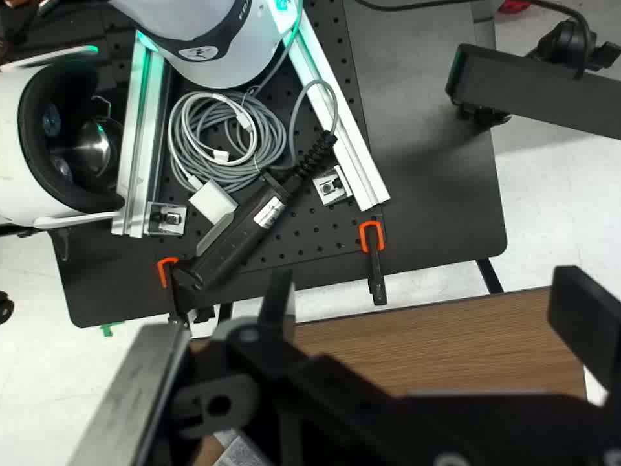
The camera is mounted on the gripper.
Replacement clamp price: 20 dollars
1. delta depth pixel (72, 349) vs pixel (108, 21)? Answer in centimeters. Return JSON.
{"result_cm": 87}
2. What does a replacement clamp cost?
20 dollars
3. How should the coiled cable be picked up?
Lift the whole coil gently together
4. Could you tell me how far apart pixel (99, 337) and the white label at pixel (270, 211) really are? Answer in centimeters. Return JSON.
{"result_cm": 114}
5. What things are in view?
A dark table with perforated board, metal rails, a coiled grey cable, a black handheld tool, orange-tipped clamps and white robot parts.
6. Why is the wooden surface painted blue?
It isn't blue; it's brown.
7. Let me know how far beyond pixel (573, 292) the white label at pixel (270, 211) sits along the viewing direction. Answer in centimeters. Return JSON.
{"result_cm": 46}
